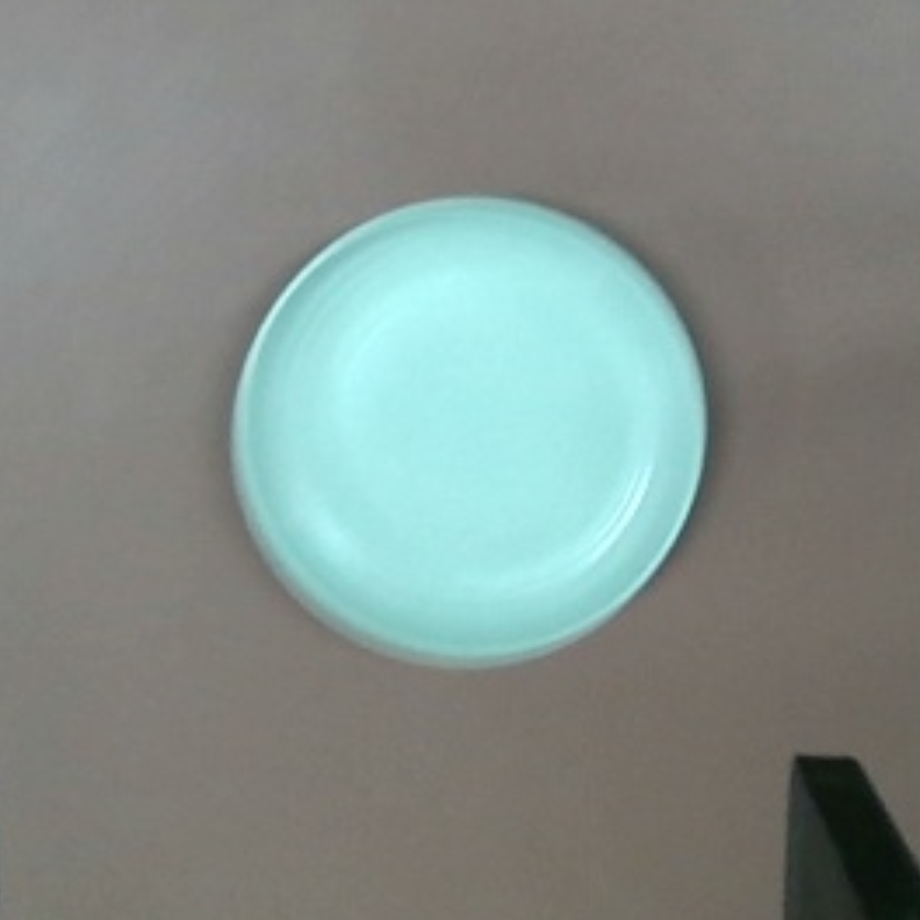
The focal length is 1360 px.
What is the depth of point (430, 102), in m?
0.590
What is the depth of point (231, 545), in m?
0.613
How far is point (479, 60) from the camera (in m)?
0.588
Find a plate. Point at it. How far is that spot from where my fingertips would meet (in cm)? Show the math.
Where the fingertips would meet: pixel (393, 821), depth ≈ 16.4 cm
Plate: pixel (472, 402), depth ≈ 60.1 cm
Ahead = object depth - fingertip depth = 60.1 - 16.4 = 43.7 cm
Right of the fingertips ≈ 0.8 cm
Down from the fingertips ≈ -2.2 cm
Total distance = sqrt(ahead^2 + right^2 + down^2) = sqrt(43.7^2 + 0.8^2 + (-2.2)^2) = 43.8 cm
